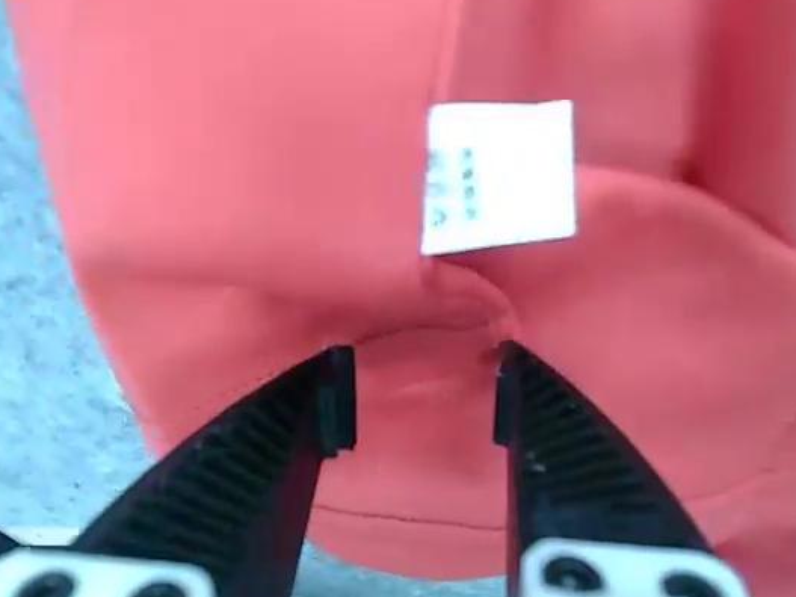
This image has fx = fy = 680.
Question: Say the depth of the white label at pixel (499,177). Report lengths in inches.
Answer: About 5 in.

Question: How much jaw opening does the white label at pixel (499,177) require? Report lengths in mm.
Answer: About 26 mm.

